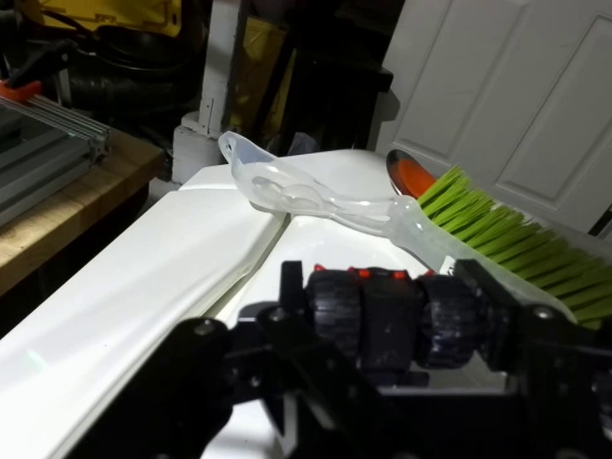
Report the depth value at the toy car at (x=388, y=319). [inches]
approximately 5.6in
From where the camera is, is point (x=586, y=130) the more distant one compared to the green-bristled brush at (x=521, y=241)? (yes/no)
yes
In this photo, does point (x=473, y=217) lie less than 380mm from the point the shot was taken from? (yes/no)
yes
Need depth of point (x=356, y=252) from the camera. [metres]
approximately 0.297m
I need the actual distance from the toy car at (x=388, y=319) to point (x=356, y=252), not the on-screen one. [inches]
approximately 6.2in
